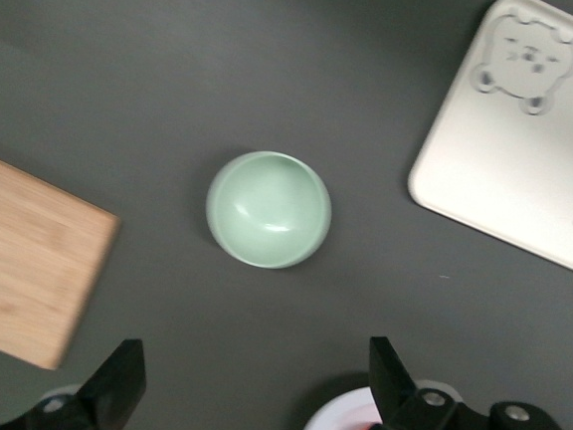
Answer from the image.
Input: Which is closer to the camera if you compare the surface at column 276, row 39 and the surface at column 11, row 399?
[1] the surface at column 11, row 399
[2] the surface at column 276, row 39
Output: 2
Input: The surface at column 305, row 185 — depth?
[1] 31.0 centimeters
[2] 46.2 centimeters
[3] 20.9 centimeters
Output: 2
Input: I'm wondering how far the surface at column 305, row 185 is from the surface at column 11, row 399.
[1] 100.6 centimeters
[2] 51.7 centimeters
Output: 2
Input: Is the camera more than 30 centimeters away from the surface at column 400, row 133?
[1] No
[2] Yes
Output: 2
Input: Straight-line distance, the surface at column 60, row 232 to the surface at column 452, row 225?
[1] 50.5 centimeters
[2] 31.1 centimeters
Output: 1
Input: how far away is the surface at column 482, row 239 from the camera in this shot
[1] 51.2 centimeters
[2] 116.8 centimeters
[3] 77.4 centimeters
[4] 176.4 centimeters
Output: 1
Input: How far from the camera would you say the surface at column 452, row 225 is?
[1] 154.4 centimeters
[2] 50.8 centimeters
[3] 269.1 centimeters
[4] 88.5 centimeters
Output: 2
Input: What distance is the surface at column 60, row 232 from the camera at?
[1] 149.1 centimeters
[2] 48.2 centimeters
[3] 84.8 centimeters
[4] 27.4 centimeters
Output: 2
